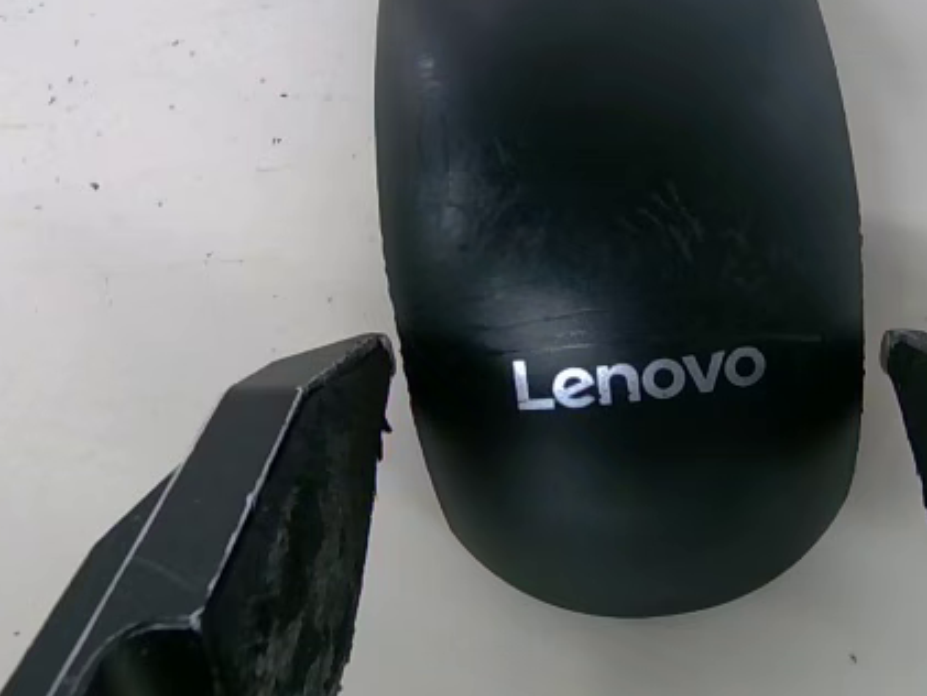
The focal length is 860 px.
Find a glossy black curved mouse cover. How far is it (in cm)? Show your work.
Location: (622, 201)
Edge pixels: (384, 240), (853, 181)
Apparent size = sqrt((853 - 384)^2 + (240 - 181)^2) = 473 px
Physical size: about 5.5 cm
Depth = focal length * physical size / apparent size = 860 * 5.5 / 473 = 10.0 cm
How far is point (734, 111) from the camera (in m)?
0.097
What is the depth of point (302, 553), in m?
0.071
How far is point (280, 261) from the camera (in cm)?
11.7
